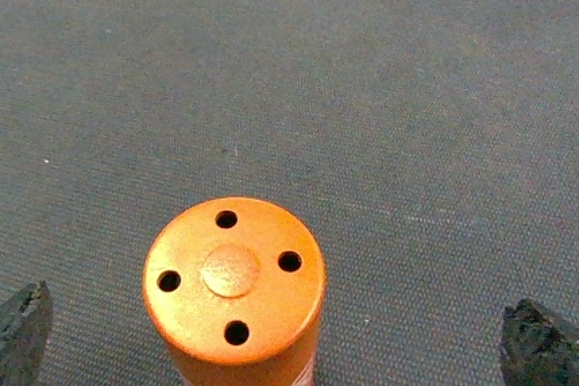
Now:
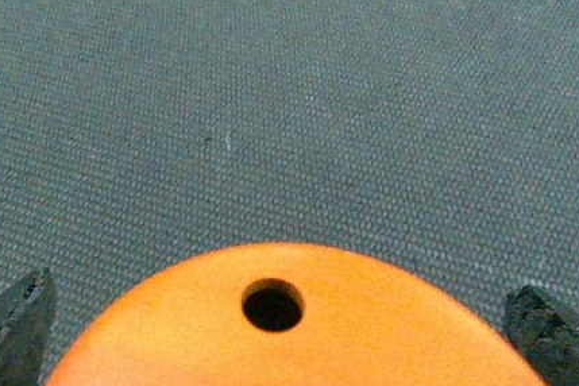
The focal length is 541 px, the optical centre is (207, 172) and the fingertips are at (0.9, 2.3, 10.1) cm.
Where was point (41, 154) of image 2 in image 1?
[124, 163]
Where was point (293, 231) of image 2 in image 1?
[274, 197]
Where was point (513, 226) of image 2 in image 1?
[404, 189]
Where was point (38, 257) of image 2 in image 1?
[127, 217]
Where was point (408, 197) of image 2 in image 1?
[342, 176]
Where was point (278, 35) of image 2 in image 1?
[266, 88]
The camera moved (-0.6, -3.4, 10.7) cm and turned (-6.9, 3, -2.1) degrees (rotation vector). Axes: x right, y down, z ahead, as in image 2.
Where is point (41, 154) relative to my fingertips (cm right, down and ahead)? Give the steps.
Match in image 1: (124, 163)
Lens distortion: small
Corrected for the turn = (124, 163) rotated by (6.9, -3, 2.1) degrees = (95, 93)
Shift in y = 93 - 154 = -61 px
Pixels from centre = 93 - 172 = -79 px
Depth = (focal length * move down - pixels from centre * move ahead) / shift = (541 * (-3.4) - (-79) * 10.7) / (-61) = (-1839.4 - (-845.3)) / (-61) = -994.1 / (-61) = 16.3 cm
Right of the camera = (x - centre x) * depth / focal length = (41 - 207) * 16.3 / 541 = -5.0 cm
Down from the camera = (y - centre y) * depth / focal length = (154 - 172) * 16.3 / 541 = -0.5 cm
From the fingertips = (right, down, depth) - fingertips = (-5.0, -0.5, 16.3) - (0.9, 2.3, 10.1) = (-5.9, -2.8, 6.2) cm
Would the fingertips close on that exact spot? no
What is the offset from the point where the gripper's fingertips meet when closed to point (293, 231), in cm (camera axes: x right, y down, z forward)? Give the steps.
Match in image 1: (274, 197)
Lens distortion: small
Corrected for the turn = (274, 197) rotated by (6.9, -3, 2.1) degrees = (246, 134)
Shift in y = 134 - 231 = -97 px
Pixels from centre = 134 - 172 = -38 px
Depth = (focal length * move down - pixels from centre * move ahead) / shift = (541 * (-3.4) - (-38) * 10.7) / (-97) = (-1839.4 - (-406.6)) / (-97) = -1432.8 / (-97) = 14.8 cm
Right of the camera = (x - centre x) * depth / focal length = (293 - 207) * 14.8 / 541 = 2.4 cm
Down from the camera = (y - centre y) * depth / focal length = (231 - 172) * 14.8 / 541 = 1.6 cm
From the fingertips = (right, down, depth) - fingertips = (2.4, 1.6, 14.8) - (0.9, 2.3, 10.1) = (1.5, -0.7, 4.7) cm
Would the fingertips close on that exact spot? no
